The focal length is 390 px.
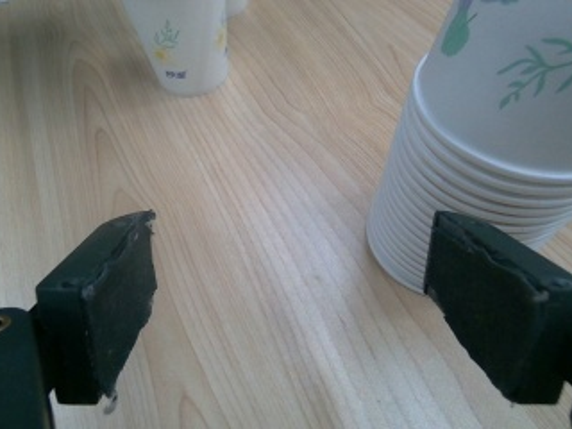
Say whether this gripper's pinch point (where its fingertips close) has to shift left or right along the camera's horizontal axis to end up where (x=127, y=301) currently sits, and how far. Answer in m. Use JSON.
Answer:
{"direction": "left", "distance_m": 0.034}

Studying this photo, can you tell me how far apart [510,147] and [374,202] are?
9.0 centimetres

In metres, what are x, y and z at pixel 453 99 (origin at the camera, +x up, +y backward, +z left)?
(0.034, -0.117, -0.049)

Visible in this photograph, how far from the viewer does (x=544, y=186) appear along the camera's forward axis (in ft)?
0.389

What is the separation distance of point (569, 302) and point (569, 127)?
6.0 cm

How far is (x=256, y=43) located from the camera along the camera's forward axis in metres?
0.309

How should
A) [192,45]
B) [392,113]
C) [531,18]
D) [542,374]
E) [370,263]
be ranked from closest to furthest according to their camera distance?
[542,374] → [531,18] → [370,263] → [192,45] → [392,113]

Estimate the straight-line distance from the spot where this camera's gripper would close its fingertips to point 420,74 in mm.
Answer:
73

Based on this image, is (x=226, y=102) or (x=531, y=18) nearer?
(x=531, y=18)

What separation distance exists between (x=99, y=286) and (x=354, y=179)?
0.612ft

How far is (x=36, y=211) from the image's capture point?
0.730 feet

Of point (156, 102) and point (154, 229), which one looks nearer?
point (154, 229)

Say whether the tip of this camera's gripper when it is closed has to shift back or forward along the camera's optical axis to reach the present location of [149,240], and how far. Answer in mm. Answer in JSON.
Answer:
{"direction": "back", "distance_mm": 19}

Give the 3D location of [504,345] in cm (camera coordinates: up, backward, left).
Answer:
(-2.4, -7.3, -4.0)

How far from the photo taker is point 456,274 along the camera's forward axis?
0.286ft

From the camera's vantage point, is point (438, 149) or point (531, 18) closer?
point (531, 18)

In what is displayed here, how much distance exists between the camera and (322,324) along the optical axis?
18.7 centimetres

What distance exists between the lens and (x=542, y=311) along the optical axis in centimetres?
6.5

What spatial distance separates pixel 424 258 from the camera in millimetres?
170

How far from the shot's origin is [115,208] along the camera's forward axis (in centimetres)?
22.4

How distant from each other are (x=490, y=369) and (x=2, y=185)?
0.274 m

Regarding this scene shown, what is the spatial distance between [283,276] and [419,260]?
0.218 ft

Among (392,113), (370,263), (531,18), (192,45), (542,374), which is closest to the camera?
(542,374)

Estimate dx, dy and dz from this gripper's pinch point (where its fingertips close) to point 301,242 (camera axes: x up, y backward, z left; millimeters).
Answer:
(-9, -99, -7)

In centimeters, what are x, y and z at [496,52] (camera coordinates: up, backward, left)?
(4.0, -10.0, -5.2)

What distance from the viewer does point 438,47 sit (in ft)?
0.400

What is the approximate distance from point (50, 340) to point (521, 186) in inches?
5.01
